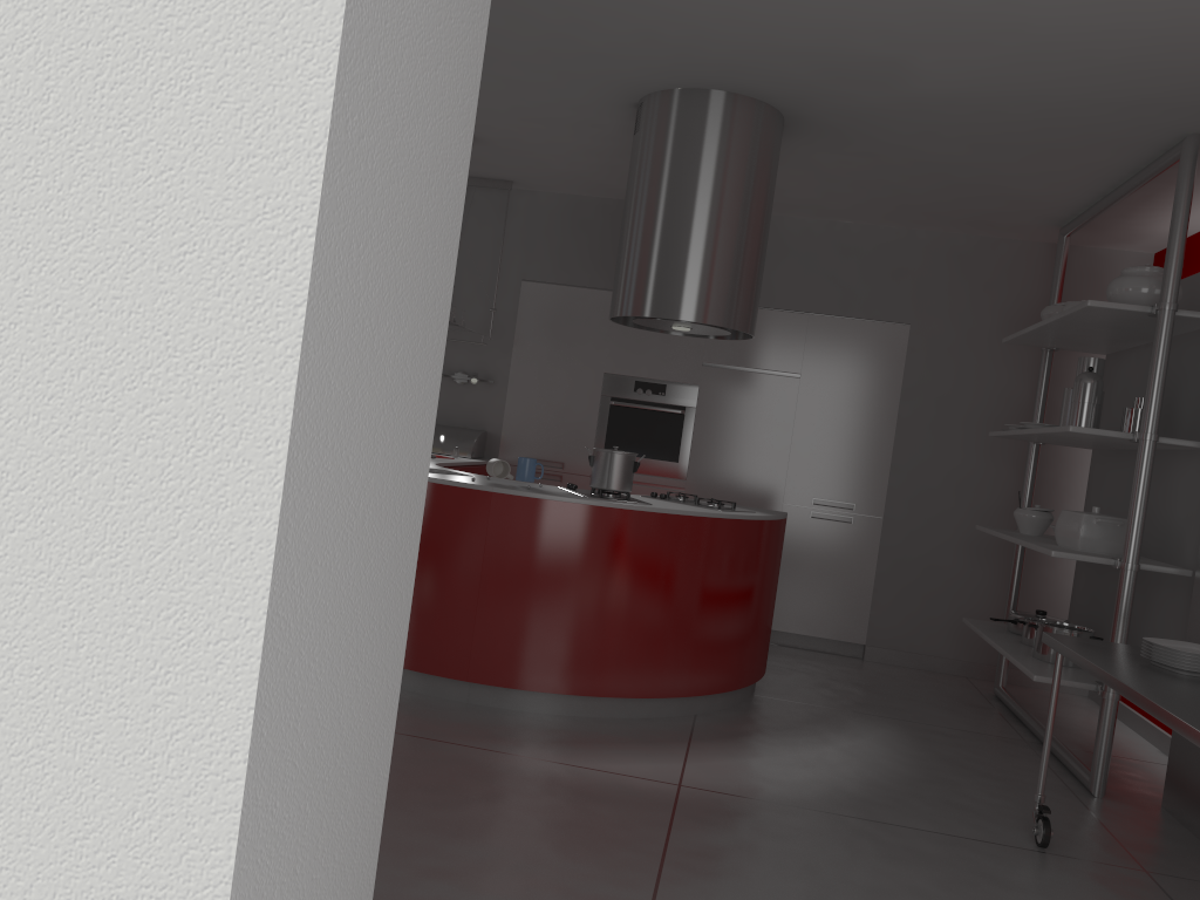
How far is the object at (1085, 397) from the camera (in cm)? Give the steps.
Opposite edges: (1089, 368), (1081, 428)
Real size ~ 25.6 cm
Apparent size = sqrt((1089 - 1081)**2 + (428 - 368)**2) = 61 px
Focal length ~ 1040 px
Distance = focal length * real size / apparent size = 1040 * 25.6 / 61 = 436.5 cm
